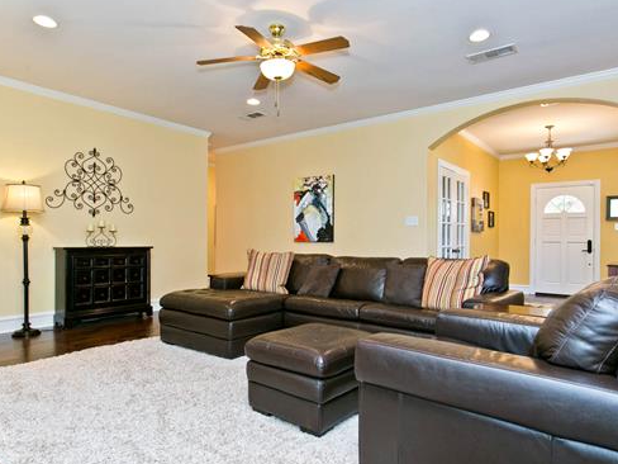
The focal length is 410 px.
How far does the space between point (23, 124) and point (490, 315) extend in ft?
16.8

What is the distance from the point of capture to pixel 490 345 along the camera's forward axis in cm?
216

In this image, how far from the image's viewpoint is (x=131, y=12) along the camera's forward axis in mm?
3101

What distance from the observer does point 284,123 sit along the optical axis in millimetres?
6134

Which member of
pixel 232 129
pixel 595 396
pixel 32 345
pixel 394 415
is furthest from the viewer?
pixel 232 129

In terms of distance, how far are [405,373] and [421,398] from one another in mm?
105

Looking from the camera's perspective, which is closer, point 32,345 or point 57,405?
point 57,405

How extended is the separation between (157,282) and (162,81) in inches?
111

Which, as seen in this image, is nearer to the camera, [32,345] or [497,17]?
[497,17]

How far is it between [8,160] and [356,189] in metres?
4.27

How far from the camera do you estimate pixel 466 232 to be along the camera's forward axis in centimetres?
673

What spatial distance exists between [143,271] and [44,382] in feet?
7.99

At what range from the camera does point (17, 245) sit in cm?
458

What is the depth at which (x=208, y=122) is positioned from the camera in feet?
19.9

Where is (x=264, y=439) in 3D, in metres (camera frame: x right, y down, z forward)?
(-0.23, 1.08, 2.12)

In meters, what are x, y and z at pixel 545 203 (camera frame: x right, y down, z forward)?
(4.64, -0.56, 8.03)

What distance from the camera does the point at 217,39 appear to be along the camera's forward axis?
3.54m

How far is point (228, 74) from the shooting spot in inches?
167

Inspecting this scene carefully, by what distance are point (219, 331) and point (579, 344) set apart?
2854 millimetres

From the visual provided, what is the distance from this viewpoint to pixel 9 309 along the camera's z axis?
4.52m

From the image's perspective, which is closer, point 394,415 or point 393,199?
point 394,415

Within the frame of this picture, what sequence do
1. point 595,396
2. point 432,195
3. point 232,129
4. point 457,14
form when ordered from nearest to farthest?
point 595,396, point 457,14, point 432,195, point 232,129

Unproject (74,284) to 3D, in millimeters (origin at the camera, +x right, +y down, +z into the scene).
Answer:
(-2650, 594, 4629)
